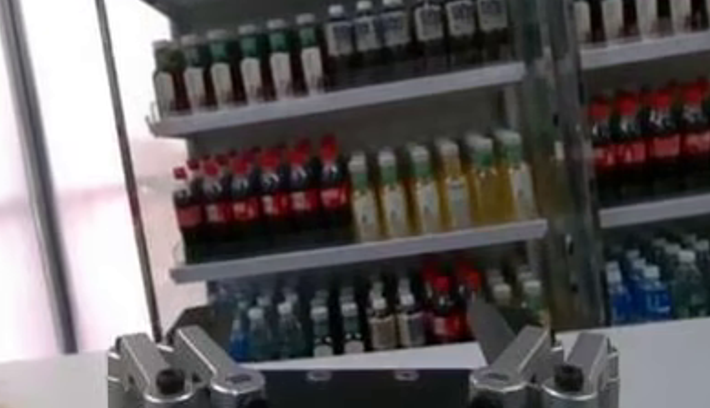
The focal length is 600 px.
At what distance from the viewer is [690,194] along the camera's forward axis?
1345 mm

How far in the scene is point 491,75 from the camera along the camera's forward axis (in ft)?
4.340

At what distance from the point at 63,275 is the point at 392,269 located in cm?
115.4

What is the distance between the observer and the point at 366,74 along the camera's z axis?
4.494ft

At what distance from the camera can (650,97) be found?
1369 millimetres

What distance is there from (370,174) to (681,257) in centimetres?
71.0

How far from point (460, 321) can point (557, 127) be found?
1.576ft

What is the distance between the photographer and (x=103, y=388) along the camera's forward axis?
0.622 metres

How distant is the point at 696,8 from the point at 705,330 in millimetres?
1030

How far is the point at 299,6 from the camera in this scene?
159.4 centimetres

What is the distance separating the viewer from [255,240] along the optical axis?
1399 mm

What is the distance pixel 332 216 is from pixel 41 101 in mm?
1187

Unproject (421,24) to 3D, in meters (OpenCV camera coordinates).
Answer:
(0.149, -0.404, 1.340)

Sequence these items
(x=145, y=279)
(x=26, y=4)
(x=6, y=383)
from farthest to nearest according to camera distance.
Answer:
(x=26, y=4)
(x=145, y=279)
(x=6, y=383)

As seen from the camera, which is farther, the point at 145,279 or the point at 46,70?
the point at 46,70

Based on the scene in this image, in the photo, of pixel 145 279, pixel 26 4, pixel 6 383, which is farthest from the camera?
pixel 26 4

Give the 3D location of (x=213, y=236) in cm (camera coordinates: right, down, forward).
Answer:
(-33.2, 7.5, 138.9)

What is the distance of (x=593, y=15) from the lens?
4.411ft

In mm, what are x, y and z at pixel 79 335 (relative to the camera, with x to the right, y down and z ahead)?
(-957, 455, 2052)

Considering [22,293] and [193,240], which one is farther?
[22,293]

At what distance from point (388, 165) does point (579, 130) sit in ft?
1.329

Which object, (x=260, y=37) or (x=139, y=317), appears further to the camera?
(x=139, y=317)

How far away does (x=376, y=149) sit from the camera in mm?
1611
